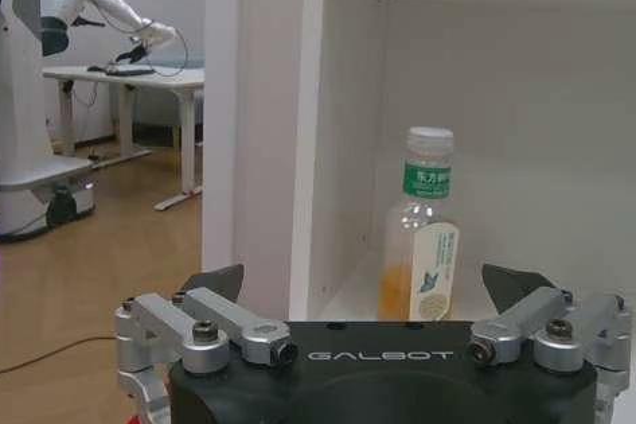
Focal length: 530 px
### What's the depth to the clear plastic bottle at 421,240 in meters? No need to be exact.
0.45

